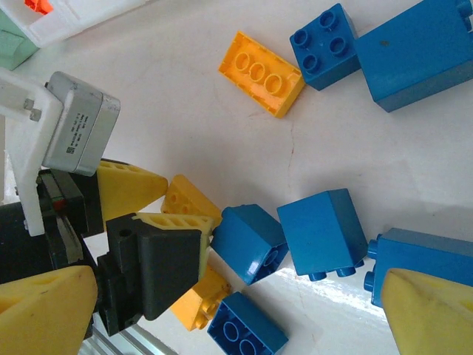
Query: Taking error as where the robot ended minus where it should be, in image x increasing rightward: if it should be at the yellow brick at (196, 307) but ended at the four-studded blue brick at (324, 44), is the error negative or positive?
[A] positive [B] negative
Result: [A] positive
Query: Looking from the camera, should the label 'the yellow brick at (196, 307) is on the left of the four-studded blue brick at (324, 44)' be rejected?
[A] yes [B] no
Result: [B] no
